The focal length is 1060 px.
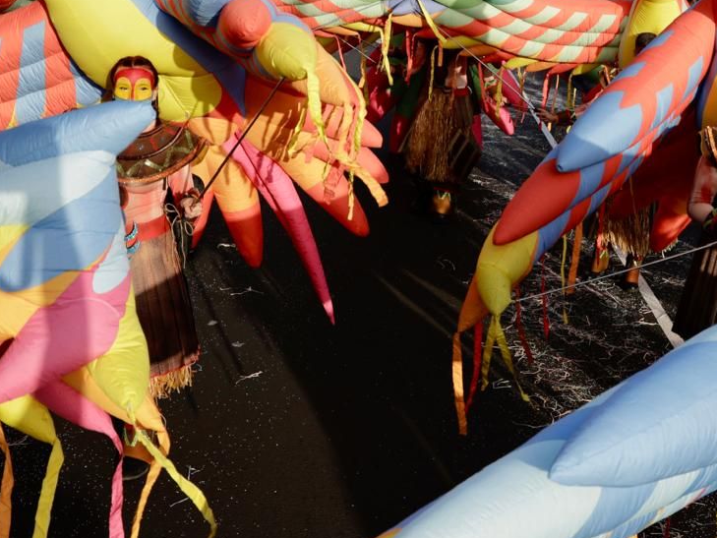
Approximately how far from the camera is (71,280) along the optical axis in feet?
8.59

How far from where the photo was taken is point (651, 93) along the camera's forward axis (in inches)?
134

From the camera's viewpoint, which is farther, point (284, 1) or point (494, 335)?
point (284, 1)

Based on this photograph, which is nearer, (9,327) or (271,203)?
(9,327)

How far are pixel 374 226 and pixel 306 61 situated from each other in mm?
4810

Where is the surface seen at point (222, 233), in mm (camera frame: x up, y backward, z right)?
(280, -8268, -1021)

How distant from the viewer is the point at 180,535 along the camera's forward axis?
13.6 feet

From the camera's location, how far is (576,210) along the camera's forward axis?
3303mm

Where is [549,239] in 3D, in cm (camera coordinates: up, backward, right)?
(9, -327, 59)

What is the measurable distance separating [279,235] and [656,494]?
660 centimetres

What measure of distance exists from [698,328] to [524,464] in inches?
115

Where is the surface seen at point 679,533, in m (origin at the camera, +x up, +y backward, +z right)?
(-1.03, -4.13, 1.25)

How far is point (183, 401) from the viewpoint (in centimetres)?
528

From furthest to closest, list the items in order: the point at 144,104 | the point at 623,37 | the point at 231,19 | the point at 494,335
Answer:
the point at 623,37 > the point at 231,19 > the point at 494,335 > the point at 144,104

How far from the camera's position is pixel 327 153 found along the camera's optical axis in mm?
5127

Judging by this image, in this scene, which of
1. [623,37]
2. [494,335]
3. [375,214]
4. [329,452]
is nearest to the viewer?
[494,335]

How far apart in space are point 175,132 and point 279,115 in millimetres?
576

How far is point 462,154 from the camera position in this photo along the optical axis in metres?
8.47

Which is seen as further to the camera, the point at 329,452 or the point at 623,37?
the point at 623,37

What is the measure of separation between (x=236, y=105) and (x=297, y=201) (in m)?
0.71

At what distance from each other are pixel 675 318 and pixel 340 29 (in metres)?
2.17

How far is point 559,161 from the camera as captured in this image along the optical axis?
123 inches

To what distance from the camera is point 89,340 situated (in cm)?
268
